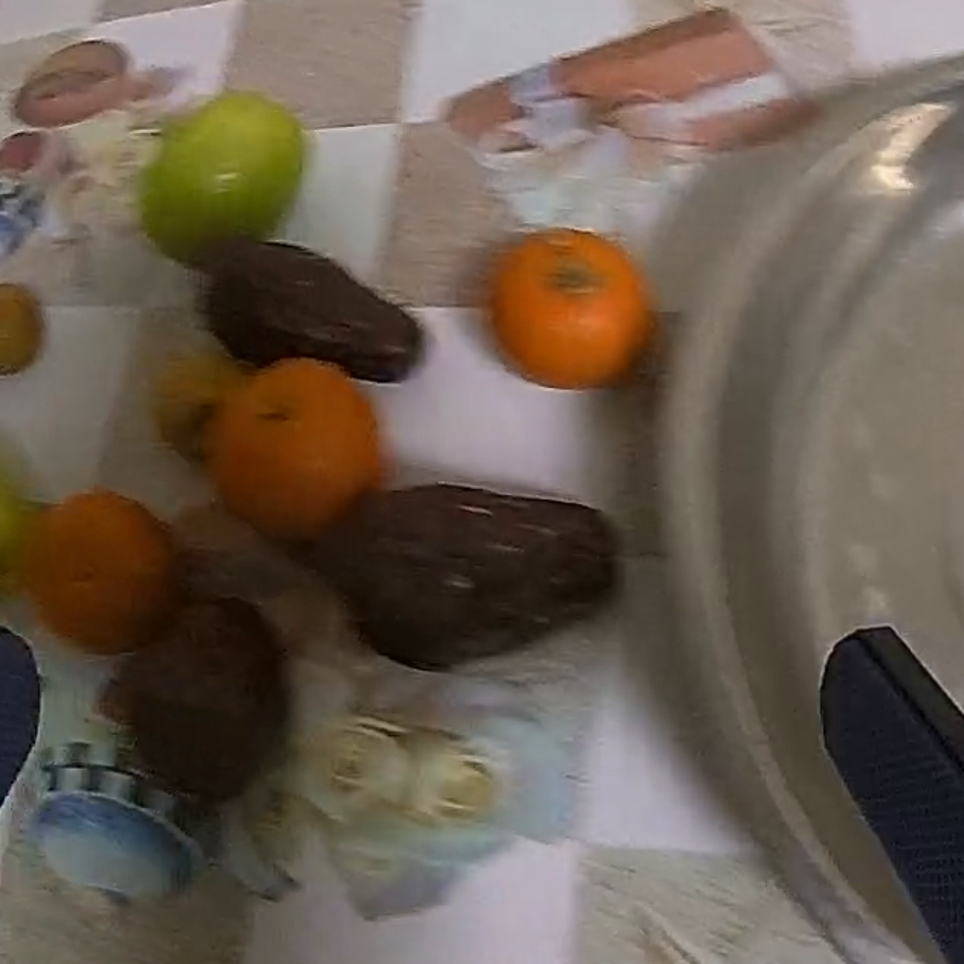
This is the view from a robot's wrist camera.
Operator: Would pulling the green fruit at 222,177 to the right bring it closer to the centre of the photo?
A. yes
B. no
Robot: A
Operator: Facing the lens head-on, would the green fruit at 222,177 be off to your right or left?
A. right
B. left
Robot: A
